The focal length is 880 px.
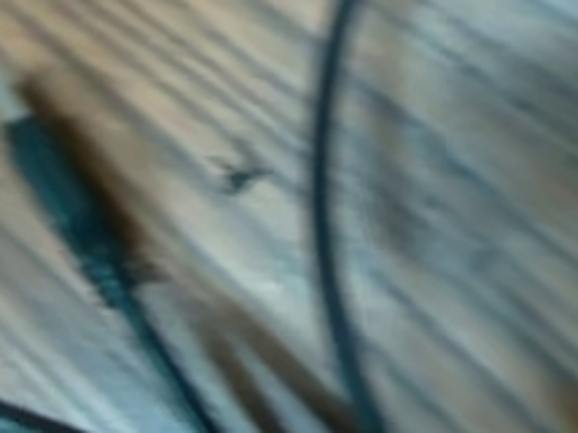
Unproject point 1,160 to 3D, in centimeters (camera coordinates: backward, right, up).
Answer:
(-16.9, -5.6, 1.1)

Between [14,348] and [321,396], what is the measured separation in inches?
2.42

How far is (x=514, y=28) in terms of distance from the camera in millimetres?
138

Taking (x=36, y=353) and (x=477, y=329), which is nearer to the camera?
(x=477, y=329)

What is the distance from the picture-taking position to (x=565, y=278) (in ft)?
0.455

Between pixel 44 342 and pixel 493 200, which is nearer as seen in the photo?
pixel 493 200

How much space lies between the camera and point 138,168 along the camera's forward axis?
0.160 metres

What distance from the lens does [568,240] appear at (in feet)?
0.453

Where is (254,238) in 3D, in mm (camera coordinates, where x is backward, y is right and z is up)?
(-154, -6, -3)

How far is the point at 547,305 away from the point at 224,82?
0.066 metres

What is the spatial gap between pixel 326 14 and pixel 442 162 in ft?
0.104

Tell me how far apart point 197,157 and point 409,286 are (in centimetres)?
4.4

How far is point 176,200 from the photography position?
158 millimetres

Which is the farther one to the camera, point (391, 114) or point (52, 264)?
point (52, 264)

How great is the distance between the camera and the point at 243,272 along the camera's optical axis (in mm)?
155

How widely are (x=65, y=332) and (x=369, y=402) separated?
5.9 cm

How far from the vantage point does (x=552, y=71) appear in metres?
0.137

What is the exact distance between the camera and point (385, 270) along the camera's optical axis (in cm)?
14.7

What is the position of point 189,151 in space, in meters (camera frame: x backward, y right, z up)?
(-0.157, -0.018, 0.012)

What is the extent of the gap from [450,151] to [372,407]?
0.044 m

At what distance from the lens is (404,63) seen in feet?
0.472
